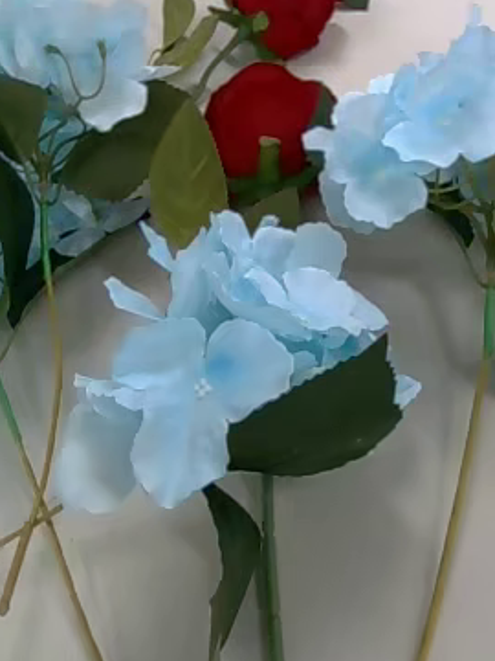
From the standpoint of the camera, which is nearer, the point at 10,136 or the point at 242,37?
the point at 10,136

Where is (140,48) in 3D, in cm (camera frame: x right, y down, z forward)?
(-5.6, -14.7, 37.1)

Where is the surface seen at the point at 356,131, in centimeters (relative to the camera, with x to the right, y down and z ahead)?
(4.5, -8.2, 29.2)

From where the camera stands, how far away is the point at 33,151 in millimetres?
368

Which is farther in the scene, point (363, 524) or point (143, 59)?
point (143, 59)

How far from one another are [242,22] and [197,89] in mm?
53

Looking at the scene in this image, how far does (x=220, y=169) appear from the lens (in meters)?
0.361

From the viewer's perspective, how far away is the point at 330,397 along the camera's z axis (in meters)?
0.232

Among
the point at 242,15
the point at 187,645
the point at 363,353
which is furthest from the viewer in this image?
the point at 242,15

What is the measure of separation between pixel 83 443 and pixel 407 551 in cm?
14.1

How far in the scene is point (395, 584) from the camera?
289 millimetres

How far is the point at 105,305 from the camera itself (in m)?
0.403

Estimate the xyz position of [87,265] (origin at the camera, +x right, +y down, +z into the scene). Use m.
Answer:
(-0.094, -0.038, 0.423)

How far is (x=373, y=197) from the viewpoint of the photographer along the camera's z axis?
0.950 ft

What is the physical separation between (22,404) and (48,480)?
0.162 ft

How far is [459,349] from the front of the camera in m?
0.339

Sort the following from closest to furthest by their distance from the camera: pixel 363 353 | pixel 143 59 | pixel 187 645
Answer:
1. pixel 363 353
2. pixel 187 645
3. pixel 143 59

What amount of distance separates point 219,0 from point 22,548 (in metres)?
0.428

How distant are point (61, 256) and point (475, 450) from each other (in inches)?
9.90

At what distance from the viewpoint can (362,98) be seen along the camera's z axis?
294 millimetres

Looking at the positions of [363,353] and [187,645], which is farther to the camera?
[187,645]

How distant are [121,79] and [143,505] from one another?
21.3 centimetres

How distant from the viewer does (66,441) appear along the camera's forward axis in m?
0.246
